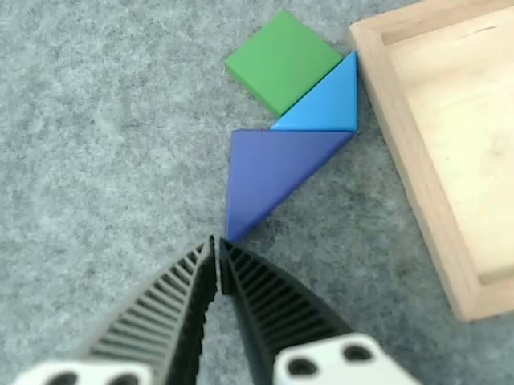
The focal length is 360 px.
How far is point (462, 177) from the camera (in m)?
0.136
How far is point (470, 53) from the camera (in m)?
0.147
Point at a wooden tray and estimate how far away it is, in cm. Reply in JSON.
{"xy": [436, 58], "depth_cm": 14.8}
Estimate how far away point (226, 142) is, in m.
0.153
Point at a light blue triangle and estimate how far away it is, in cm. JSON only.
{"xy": [327, 108], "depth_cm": 14.2}
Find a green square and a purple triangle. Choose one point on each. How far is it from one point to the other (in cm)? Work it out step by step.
Green square: at (284, 59), depth ≈ 14.9 cm
Purple triangle: at (271, 162), depth ≈ 14.0 cm
Offset in the image plane ≈ 4.3 cm
Depth offset = 14.9 - 14.0 = 0.9 cm
Total distance = √(offset in the image plane² + depth offset²) = √(4.3² + 0.9²) = 4.4 cm
